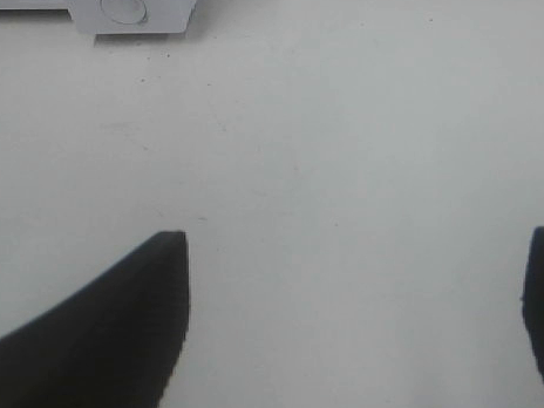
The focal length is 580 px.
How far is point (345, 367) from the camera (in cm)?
34.5
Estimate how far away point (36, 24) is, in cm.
54.9
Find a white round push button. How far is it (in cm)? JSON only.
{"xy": [121, 6], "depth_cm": 49.2}
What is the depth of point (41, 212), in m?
0.414
